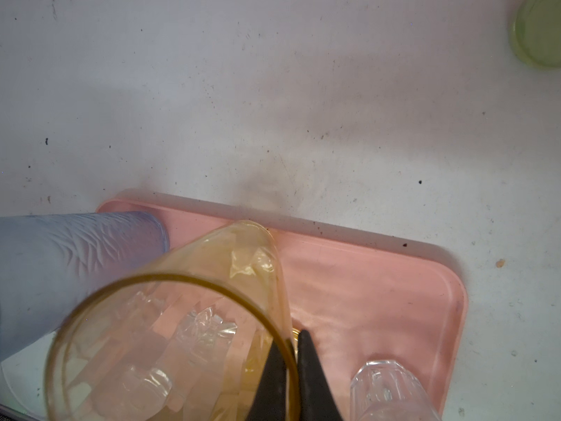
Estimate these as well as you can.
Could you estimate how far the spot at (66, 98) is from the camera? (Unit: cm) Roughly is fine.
About 28 centimetres.

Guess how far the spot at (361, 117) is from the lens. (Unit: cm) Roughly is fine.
It's roughly 21 centimetres from the lens.

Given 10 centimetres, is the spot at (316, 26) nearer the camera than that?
Nope.

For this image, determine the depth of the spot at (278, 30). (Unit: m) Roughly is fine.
Around 0.22 metres.

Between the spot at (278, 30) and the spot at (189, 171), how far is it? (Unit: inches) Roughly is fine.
Somewhere around 6 inches.

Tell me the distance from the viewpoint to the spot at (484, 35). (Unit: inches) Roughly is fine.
7 inches.

